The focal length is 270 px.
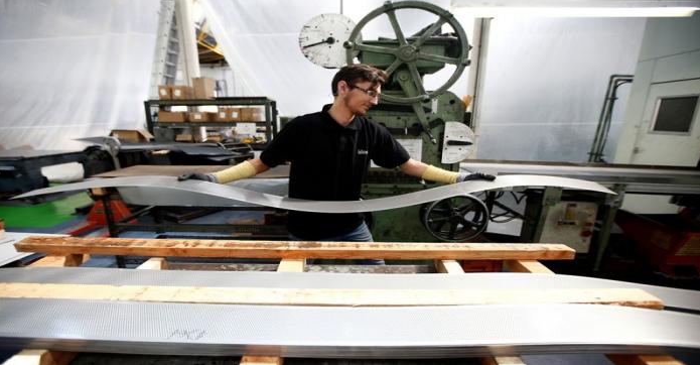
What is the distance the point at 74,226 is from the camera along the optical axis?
2.72 m

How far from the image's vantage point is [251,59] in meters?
3.84

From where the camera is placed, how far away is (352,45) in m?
1.47

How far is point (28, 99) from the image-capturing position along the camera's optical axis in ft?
12.0

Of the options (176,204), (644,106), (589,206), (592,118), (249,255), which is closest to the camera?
(249,255)

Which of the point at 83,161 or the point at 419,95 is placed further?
the point at 83,161

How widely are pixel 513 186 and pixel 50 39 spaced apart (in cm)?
570

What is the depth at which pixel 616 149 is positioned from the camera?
3.29 metres

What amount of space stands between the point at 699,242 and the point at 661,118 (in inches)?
71.2

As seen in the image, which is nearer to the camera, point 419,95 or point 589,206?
point 419,95

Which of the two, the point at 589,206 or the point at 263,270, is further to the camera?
the point at 589,206

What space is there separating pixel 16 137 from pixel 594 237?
6949 millimetres

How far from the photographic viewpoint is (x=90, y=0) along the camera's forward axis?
3732 mm

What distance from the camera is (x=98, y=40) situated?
3.87 meters

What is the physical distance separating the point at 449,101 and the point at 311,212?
1.04m

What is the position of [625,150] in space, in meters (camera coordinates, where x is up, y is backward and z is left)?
(0.38, -3.14, -3.26)

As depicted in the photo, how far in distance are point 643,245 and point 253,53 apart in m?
4.70

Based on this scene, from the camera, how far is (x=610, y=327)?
0.60m

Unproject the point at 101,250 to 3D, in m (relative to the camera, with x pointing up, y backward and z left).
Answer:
(-0.22, -0.88, 0.82)

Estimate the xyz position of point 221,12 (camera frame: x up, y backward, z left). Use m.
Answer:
(2.34, -3.68, 1.78)

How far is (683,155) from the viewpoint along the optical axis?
2676 millimetres

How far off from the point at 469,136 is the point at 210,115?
314 centimetres

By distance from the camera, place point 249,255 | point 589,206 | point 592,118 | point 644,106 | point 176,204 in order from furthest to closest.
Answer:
1. point 592,118
2. point 644,106
3. point 589,206
4. point 176,204
5. point 249,255
